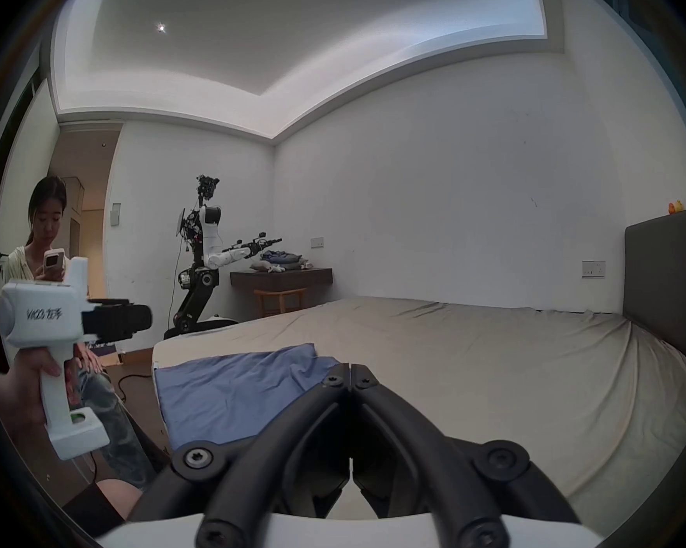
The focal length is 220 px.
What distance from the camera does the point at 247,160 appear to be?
7.339 ft

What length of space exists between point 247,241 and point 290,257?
2.359 feet

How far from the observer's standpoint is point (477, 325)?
0.889 m

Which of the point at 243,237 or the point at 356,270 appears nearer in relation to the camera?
the point at 356,270

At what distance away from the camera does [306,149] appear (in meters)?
2.102

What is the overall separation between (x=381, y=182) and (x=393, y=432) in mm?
1728

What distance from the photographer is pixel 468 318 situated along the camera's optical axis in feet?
3.273

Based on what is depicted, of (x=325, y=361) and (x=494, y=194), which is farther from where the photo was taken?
(x=494, y=194)

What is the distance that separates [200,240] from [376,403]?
1.700m

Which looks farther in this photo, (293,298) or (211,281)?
(293,298)

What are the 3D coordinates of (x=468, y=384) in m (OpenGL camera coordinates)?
(0.319, -0.285, -0.463)

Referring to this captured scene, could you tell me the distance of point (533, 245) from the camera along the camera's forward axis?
957 mm

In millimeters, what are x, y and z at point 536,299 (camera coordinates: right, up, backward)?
(1132, -150, -963)

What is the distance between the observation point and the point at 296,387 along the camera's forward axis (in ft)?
1.701

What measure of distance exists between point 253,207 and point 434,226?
77.46 inches

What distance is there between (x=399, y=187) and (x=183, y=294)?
7.064 ft

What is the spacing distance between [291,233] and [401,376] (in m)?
2.055

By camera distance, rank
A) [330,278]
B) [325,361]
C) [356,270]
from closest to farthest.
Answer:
[325,361], [356,270], [330,278]

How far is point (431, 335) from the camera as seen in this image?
2.765 feet

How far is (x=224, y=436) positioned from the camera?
322mm

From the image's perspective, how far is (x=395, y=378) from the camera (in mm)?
548

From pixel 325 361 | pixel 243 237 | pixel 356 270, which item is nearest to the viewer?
pixel 325 361

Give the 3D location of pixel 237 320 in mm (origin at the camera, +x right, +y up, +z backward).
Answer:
(-1154, -504, -2205)
